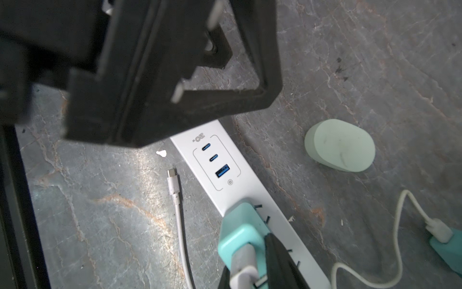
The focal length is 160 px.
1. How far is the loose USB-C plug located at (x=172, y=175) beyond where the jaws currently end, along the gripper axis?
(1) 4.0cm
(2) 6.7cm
(2)
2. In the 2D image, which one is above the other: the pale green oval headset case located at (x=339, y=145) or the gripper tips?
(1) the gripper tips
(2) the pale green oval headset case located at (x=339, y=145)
(2)
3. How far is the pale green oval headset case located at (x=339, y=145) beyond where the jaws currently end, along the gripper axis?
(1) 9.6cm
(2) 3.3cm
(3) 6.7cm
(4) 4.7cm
(1)
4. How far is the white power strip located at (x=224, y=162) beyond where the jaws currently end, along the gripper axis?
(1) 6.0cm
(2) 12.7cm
(1)
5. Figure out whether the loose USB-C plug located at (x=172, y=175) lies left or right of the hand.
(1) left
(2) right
(1)
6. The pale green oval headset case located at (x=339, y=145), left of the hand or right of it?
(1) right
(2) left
(1)
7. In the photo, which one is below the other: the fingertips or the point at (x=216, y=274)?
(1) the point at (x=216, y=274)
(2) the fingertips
(1)
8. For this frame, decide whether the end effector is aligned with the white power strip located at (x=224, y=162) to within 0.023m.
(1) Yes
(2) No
(1)
